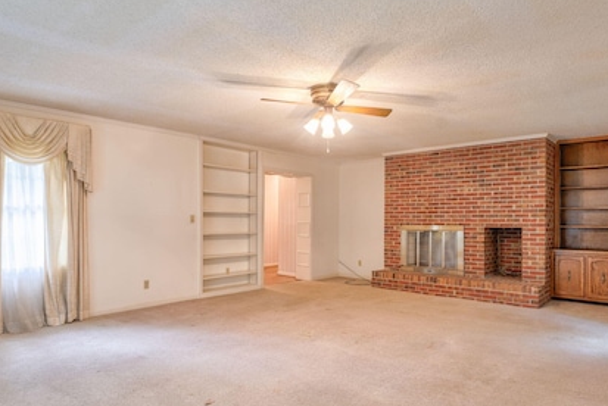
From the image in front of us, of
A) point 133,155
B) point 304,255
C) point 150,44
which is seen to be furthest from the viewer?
point 304,255

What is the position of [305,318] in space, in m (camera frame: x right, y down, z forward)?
(0.02, 1.31, 4.70)

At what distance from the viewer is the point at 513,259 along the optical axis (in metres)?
6.30

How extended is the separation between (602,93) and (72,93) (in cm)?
482

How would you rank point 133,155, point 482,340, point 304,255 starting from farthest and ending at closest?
point 304,255 > point 133,155 > point 482,340

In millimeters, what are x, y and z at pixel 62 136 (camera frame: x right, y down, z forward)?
(-2533, -687, 4670)

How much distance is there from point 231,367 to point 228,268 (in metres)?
3.49

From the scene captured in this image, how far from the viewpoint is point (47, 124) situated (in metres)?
4.59

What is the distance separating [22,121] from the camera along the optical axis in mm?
4422

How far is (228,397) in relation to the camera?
261 centimetres

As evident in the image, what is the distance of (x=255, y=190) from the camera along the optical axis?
688 centimetres

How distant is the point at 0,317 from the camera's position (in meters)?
4.18

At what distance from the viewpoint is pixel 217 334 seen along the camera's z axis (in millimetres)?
4073

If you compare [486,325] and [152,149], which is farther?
[152,149]

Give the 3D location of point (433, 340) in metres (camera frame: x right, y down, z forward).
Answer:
(1.19, 1.27, 3.78)

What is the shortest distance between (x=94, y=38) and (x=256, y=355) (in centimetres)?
254

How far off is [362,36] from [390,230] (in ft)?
16.2

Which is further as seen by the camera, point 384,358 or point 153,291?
point 153,291

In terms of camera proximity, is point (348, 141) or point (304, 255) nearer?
point (348, 141)

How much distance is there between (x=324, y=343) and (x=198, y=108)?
2.67 m

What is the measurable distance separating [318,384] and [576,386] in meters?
1.73

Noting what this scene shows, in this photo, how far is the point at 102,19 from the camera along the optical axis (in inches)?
103

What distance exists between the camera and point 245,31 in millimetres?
2708
